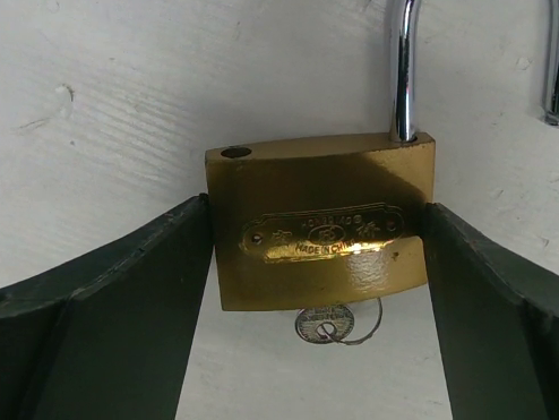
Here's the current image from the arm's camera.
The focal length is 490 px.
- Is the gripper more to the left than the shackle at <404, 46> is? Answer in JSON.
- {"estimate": true}
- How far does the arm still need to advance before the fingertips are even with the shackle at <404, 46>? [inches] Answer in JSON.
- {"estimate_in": 1.3}
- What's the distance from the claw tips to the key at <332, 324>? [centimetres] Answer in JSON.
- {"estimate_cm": 5.0}
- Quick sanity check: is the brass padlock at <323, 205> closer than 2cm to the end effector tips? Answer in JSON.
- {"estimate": true}
